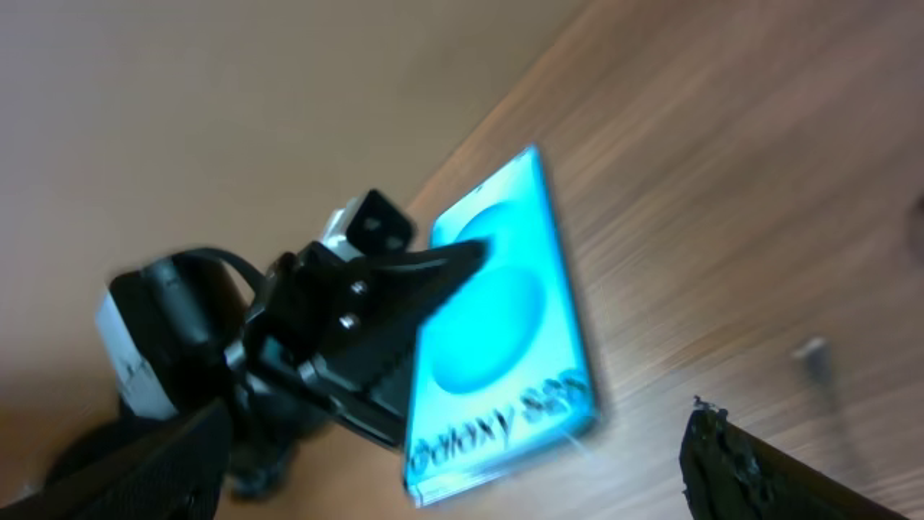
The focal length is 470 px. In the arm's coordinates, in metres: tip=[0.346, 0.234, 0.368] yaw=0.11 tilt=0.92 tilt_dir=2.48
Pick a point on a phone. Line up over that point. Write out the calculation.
Phone: pixel (501, 395)
Going straight down, the gripper lands at: (552, 411)
Gap right in the picture: about -0.021 m
Gap up in the picture: about 0.002 m
Picture right, in the arm's axes = (cos(yaw), sin(yaw)) = (cos(0.11), sin(0.11)) = (0.994, 0.110)
Picture up, in the arm's axes = (-sin(yaw), cos(yaw)) = (-0.110, 0.994)
Move = gap right * picture right + gap up * picture up = -0.021 * (0.994, 0.110) + 0.002 * (-0.110, 0.994) = (-0.021, 0.000) m
Goal = tip + move = (0.346, 0.234) + (-0.021, 0.000) = (0.325, 0.234) m
Length of the move = sqrt((-0.021)^2 + 0.000^2) = 0.021 m
Lined up already (within 0.02 m)? 0.021 >= 0.02, so no
